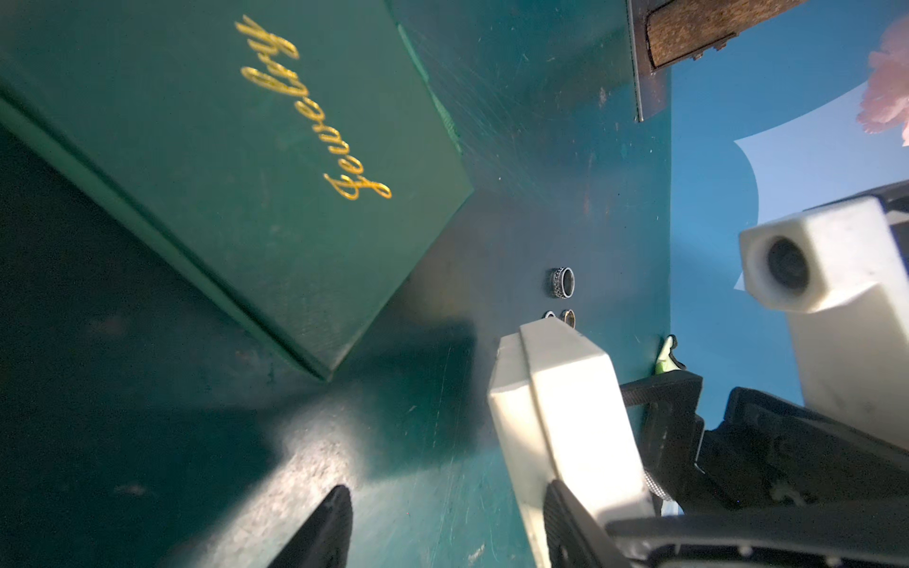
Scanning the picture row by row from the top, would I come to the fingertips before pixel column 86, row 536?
yes
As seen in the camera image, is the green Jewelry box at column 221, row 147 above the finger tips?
yes
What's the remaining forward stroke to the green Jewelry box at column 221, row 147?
0.008 m
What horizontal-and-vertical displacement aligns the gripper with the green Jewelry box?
left 0.046 m; up 0.085 m
